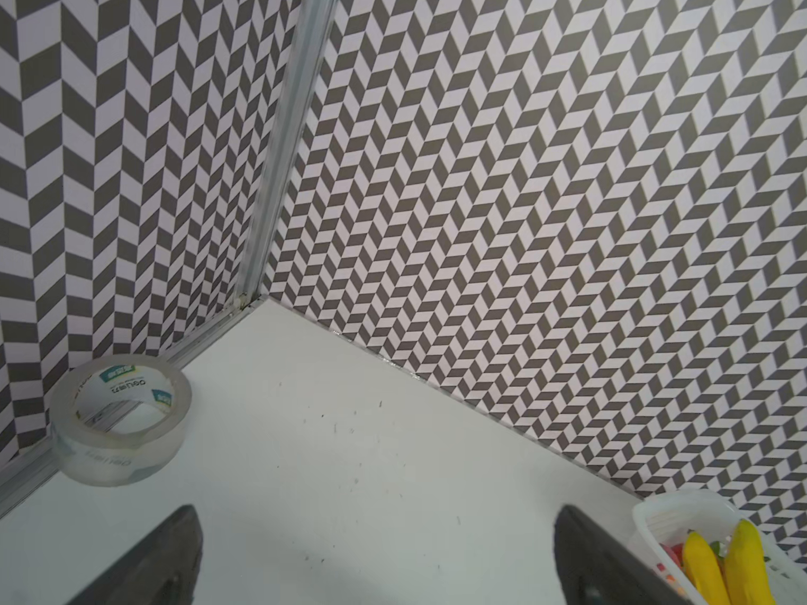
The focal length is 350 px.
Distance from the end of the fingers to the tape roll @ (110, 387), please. My estimate: 35.1 centimetres.
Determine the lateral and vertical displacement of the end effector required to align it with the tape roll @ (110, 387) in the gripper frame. It's 24.6 centimetres to the left and 12.0 centimetres down in the gripper's frame.
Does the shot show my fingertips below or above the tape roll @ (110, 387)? The fingertips appear below the tape roll @ (110, 387) in the shot.
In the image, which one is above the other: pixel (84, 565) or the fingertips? The fingertips appear above pixel (84, 565) in the image.
